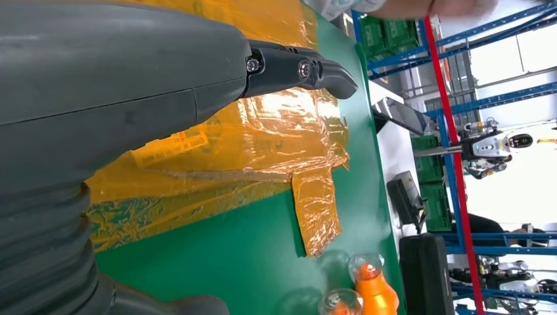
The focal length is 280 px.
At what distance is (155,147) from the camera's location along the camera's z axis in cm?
23.7

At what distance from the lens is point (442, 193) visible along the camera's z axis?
8.022ft

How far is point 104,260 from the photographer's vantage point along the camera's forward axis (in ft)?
0.658

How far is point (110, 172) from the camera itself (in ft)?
0.686

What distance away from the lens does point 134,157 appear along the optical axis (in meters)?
0.223

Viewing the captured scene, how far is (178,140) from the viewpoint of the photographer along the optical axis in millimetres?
257

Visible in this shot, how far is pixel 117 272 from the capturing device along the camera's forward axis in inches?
8.12
